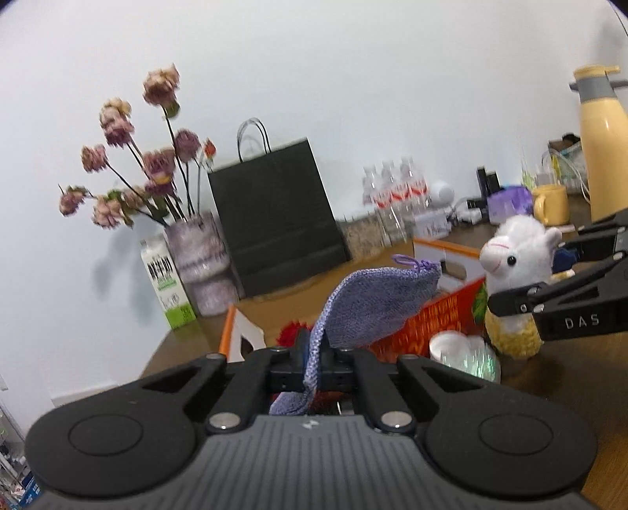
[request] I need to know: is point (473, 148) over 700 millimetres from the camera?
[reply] yes
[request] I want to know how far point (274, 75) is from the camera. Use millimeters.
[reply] 712
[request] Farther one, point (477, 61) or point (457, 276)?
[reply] point (477, 61)
